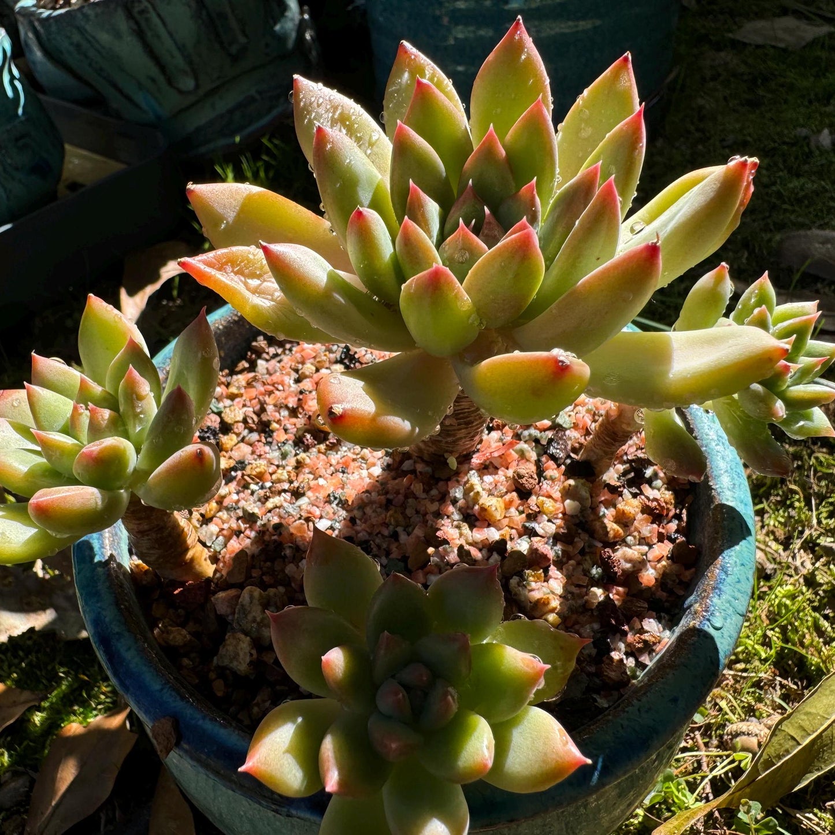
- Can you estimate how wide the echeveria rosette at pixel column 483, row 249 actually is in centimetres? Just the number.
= 11.5
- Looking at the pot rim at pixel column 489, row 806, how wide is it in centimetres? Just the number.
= 13.8
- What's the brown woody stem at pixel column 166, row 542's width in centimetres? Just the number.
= 1.3
